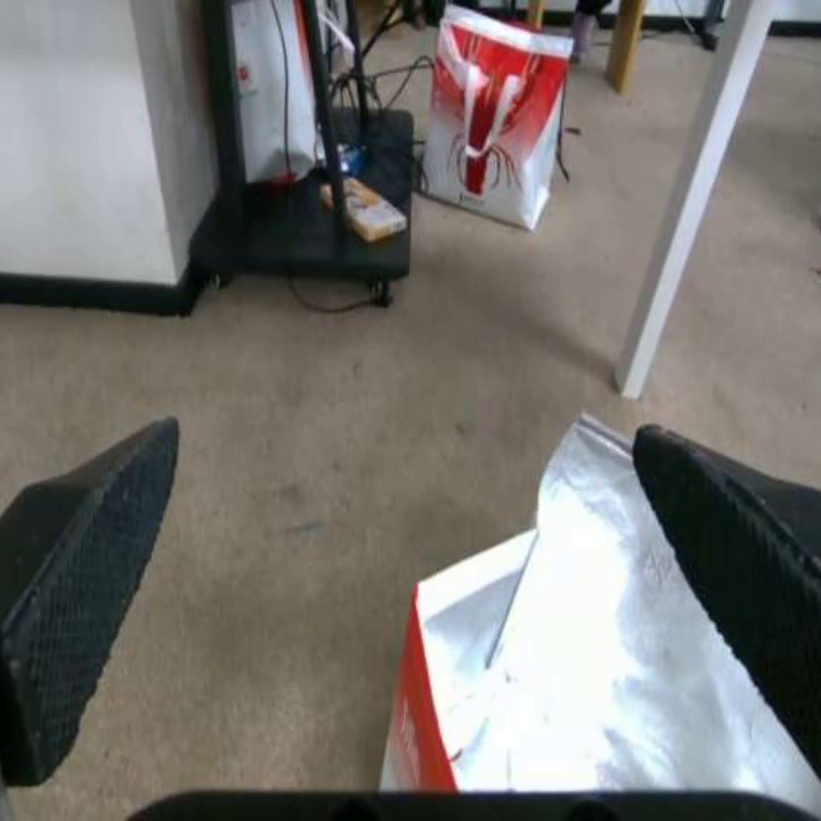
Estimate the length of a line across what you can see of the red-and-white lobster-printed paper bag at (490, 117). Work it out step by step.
True size ≈ 28.4 cm
Edges: (431, 109), (558, 127)
Size in the image = √((558 - 431)² + (127 - 109)²) = 128 px
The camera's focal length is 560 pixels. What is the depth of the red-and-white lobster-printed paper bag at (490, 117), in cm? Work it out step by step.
Distance = focal length × true size / size in the image = 560 × 28.4 / 128 = 124.2 cm
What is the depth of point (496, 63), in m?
1.177
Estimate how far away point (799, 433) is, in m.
0.888
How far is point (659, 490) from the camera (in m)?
0.114
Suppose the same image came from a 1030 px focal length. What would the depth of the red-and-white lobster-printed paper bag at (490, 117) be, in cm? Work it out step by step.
Distance = focal length × true size / size in the image = 1030 × 28.4 / 128 = 228.5 cm
